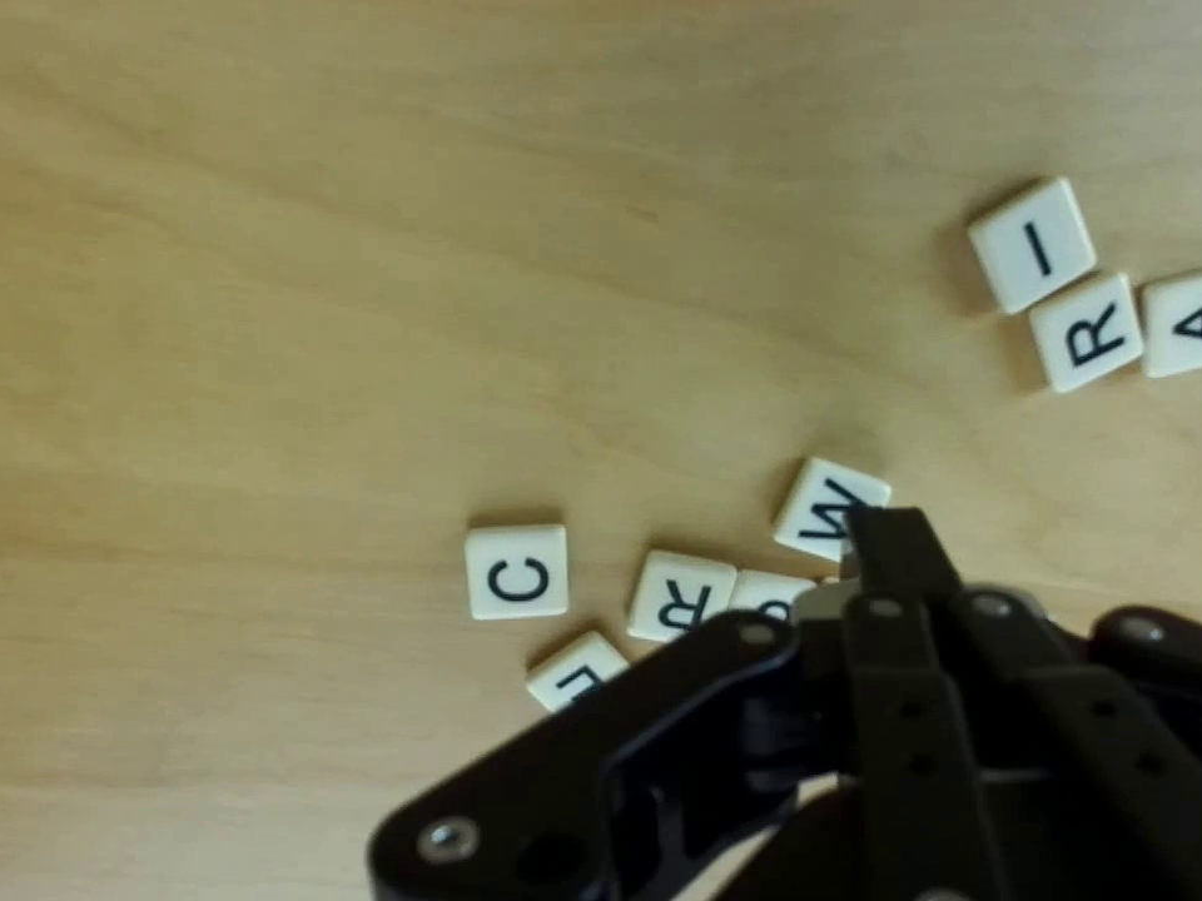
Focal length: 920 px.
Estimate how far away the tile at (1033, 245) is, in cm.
15.9
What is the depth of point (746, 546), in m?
0.19
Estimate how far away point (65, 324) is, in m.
0.15
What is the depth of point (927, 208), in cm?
16.3
